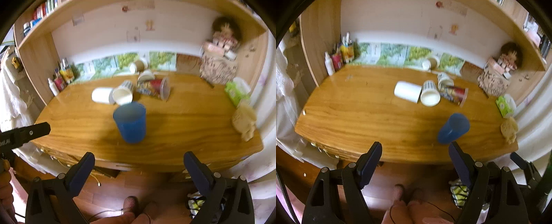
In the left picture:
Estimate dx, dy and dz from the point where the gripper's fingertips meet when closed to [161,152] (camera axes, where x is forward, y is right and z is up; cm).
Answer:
(13.1, 5.2, -4.6)

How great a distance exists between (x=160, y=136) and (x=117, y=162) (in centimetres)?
13.7

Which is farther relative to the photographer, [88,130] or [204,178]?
[88,130]

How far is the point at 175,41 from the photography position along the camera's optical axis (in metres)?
0.434

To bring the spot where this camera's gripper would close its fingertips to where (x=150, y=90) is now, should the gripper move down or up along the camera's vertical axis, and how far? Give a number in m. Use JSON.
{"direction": "up", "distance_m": 0.140}

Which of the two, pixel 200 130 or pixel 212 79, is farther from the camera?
pixel 212 79

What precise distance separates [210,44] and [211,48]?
23 mm

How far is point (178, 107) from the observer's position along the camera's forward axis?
0.353m

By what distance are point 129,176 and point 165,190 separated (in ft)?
1.149

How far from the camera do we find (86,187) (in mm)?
786

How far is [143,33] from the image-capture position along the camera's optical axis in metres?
0.416

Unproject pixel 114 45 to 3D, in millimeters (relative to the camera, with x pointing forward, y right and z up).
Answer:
(476, -142, 425)

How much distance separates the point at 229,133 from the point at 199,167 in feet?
1.030

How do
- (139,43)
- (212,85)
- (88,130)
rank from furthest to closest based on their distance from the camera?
(139,43) → (212,85) → (88,130)

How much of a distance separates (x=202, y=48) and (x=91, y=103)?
64.8 cm

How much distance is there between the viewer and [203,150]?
0.815 ft

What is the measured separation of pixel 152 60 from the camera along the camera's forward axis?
545mm

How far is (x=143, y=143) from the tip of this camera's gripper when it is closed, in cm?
15.5

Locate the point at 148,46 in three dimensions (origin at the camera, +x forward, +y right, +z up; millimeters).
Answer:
(478, 45, 405)

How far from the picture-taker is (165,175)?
2.759ft

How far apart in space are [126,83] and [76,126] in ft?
0.788

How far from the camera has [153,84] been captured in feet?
1.113

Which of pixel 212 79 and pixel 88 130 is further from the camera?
pixel 212 79

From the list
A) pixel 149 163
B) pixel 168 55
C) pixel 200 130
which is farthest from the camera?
pixel 168 55

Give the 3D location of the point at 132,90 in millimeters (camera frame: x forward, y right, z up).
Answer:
(363, -27, 106)

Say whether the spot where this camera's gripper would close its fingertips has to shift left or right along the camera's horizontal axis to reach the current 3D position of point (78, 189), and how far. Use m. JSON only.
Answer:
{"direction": "left", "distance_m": 0.054}

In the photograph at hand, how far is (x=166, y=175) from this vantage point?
2.777 ft
